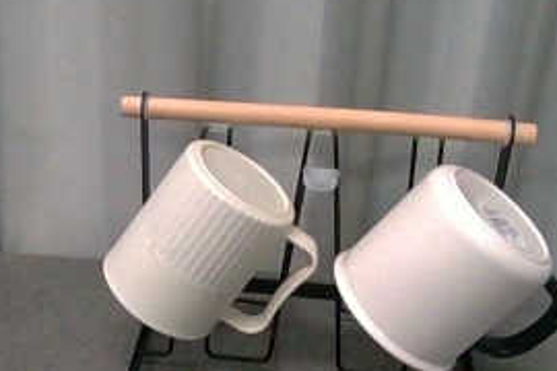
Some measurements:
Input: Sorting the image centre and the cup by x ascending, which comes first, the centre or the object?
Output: the centre
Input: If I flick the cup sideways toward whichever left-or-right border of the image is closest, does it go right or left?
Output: right
